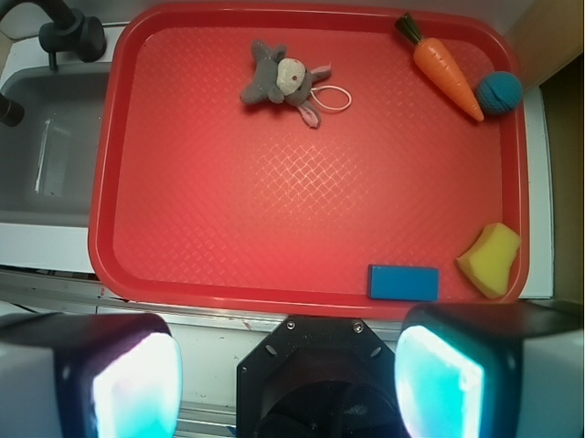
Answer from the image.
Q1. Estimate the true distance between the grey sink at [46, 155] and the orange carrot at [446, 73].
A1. Roughly 43.4 centimetres.

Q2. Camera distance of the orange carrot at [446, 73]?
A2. Roughly 28.3 centimetres.

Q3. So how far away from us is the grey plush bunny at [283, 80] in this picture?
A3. Roughly 27.2 centimetres.

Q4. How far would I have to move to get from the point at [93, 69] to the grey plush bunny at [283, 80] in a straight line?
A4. Roughly 22.7 centimetres.

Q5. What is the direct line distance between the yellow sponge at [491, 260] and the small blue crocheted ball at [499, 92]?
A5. Roughly 16.1 centimetres.

